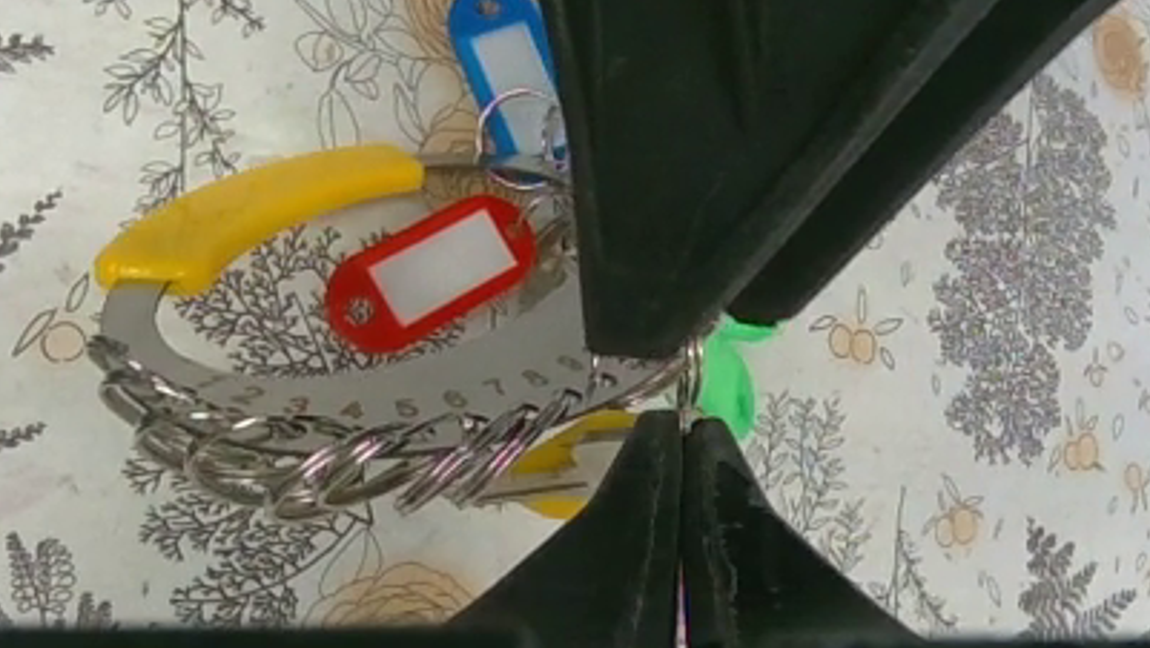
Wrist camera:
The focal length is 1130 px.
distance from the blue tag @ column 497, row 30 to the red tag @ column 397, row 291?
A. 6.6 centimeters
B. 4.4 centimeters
A.

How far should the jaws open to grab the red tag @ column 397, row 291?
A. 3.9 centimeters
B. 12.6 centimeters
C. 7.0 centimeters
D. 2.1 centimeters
D.

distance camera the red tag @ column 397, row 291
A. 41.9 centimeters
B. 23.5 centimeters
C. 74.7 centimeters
B.

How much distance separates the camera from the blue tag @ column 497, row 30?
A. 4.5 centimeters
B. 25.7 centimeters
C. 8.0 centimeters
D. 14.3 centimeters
B.

